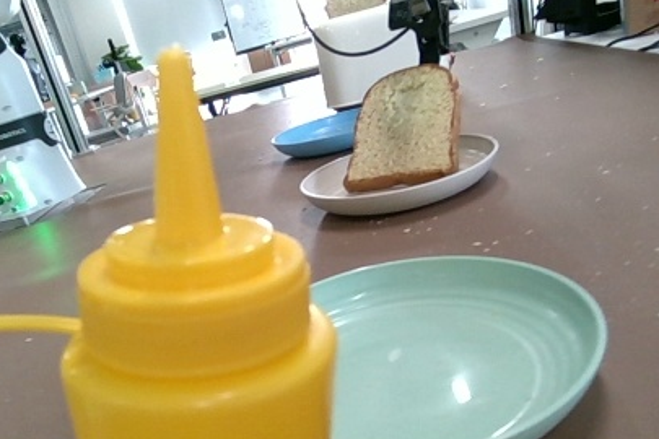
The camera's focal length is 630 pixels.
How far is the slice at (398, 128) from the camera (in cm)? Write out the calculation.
Physical span ≈ 10.9 cm
Endpoints: (357, 128), (459, 128)
Apparent span = 459 − 357 = 102 px
Distance = focal length × physical span ÷ apparent span = 630 × 10.9 ÷ 102 = 67.3 cm
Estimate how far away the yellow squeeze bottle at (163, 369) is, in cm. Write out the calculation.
Physical span ≈ 4.0 cm
Endpoints: (62, 369), (332, 369)
Apparent span = 332 − 62 = 270 px
Distance = focal length × physical span ÷ apparent span = 630 × 4.0 ÷ 270 = 9.3 cm
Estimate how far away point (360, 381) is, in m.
0.330
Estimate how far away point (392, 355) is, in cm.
34.5
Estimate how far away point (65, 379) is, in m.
0.093
